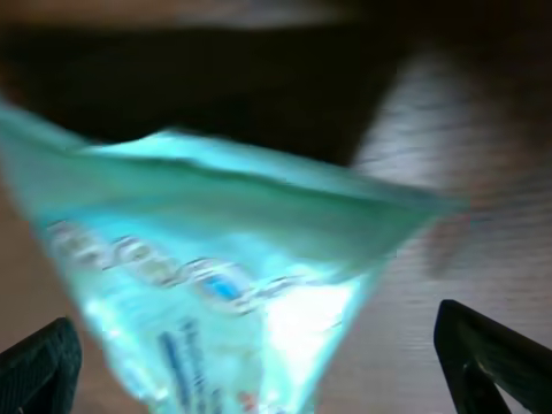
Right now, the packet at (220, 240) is 4.0 centimetres from the gripper tips.
